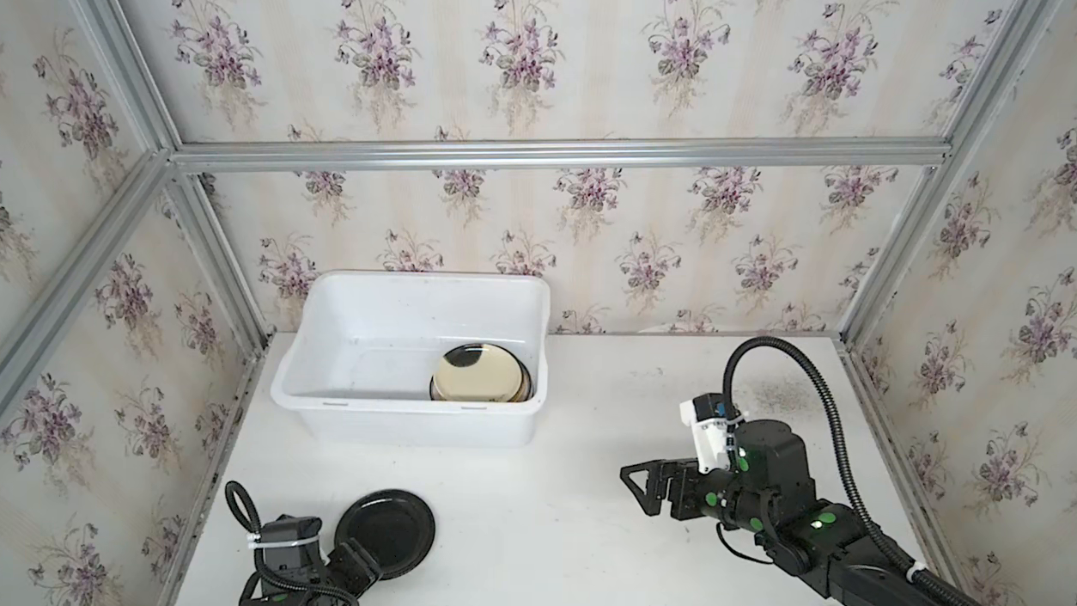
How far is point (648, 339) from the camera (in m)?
1.26
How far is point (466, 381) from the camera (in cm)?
108.6
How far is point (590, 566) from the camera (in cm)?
93.2
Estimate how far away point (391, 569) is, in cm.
90.0
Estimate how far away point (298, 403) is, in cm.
94.3
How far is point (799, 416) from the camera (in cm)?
112.8
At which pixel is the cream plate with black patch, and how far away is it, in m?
(470, 373), 1.103 m
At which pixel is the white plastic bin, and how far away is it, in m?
(355, 367), 1.190 m
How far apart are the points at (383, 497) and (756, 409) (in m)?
0.67
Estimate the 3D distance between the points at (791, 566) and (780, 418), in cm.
57.0
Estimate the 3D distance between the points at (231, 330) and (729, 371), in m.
0.95
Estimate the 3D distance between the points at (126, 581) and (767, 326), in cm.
118.9
